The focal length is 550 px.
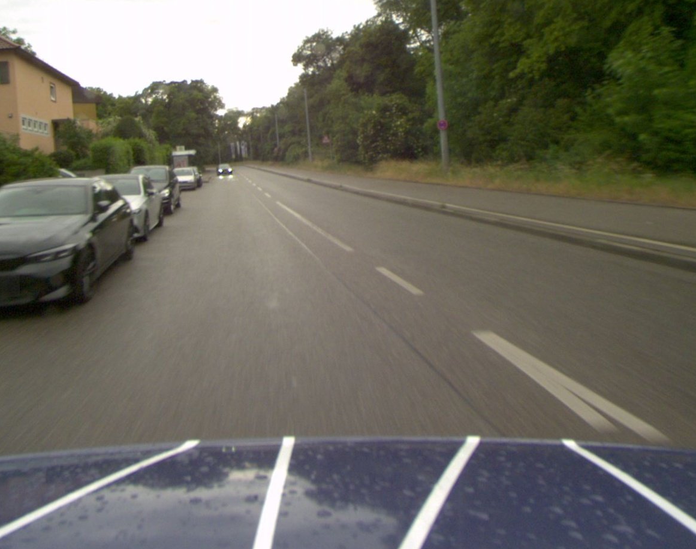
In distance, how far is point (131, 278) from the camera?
8043 millimetres

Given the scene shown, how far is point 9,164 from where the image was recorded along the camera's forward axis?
16.0m

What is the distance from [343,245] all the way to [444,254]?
6.76 ft

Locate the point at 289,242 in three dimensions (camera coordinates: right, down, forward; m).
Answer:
(-1.24, -0.67, 11.14)

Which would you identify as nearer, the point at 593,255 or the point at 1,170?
the point at 593,255

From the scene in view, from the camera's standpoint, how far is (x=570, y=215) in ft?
39.6

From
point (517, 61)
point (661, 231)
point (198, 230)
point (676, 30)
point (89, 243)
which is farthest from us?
point (517, 61)

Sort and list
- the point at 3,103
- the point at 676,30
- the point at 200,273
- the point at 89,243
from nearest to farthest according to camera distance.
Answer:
the point at 89,243 < the point at 200,273 < the point at 676,30 < the point at 3,103

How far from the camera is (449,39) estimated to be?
1378 inches

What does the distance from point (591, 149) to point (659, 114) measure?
189 centimetres

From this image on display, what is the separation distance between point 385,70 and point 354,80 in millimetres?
2853

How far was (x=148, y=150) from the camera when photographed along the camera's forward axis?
41924mm

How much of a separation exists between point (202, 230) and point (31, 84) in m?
25.4

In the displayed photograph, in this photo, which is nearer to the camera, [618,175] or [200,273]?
[200,273]

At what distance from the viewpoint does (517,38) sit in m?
20.1

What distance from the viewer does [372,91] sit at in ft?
152

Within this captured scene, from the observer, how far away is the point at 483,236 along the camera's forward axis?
1094 cm

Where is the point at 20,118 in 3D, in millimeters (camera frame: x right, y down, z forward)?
(-18977, -8801, 28623)

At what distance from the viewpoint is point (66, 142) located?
31.7 m

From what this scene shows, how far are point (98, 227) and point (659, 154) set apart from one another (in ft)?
43.9

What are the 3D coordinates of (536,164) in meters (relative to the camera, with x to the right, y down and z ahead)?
(6.72, -4.04, 20.11)

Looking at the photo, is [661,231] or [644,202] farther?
[644,202]

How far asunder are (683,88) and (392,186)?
12.2 m
